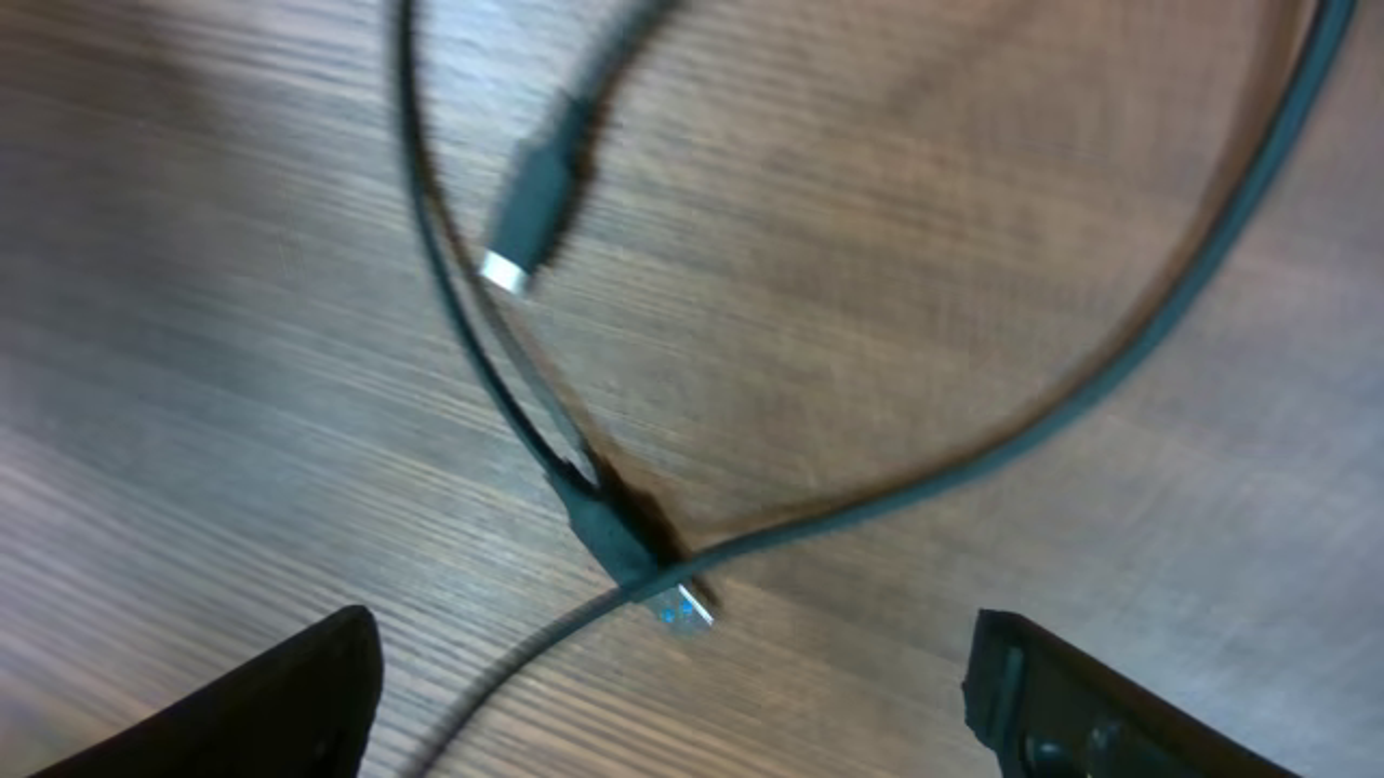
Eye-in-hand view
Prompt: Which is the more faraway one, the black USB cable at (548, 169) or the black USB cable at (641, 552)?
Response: the black USB cable at (641, 552)

